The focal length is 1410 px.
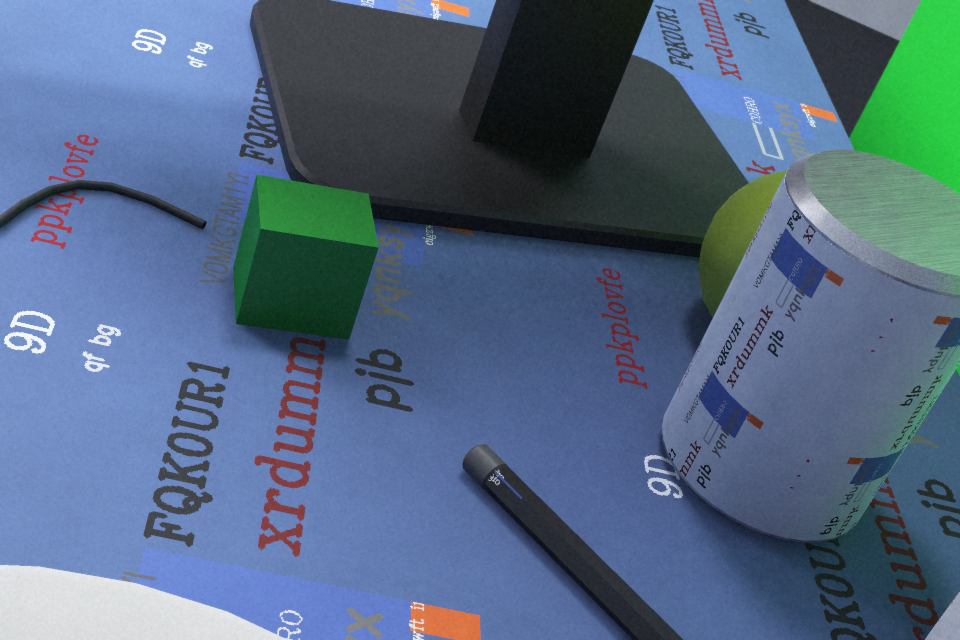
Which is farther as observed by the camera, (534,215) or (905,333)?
(534,215)

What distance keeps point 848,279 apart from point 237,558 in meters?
0.189

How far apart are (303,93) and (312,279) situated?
0.488ft

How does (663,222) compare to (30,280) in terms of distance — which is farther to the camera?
(663,222)

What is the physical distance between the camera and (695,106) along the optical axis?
69.3 cm

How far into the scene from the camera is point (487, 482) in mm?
430

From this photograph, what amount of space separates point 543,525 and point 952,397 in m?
0.228

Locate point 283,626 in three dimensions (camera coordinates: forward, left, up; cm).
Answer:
(37.0, 5.1, -8.0)

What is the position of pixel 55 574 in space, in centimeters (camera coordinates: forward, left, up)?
(33.5, 10.1, -6.0)

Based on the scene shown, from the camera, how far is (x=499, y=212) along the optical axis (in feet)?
1.816

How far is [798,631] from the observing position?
42.9 cm

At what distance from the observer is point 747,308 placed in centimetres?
43.4

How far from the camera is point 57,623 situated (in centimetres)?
32.8

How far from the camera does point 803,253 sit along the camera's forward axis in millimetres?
412

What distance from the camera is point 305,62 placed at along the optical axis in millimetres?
604

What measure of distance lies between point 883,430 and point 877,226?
6.5cm

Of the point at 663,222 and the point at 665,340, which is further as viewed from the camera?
the point at 663,222
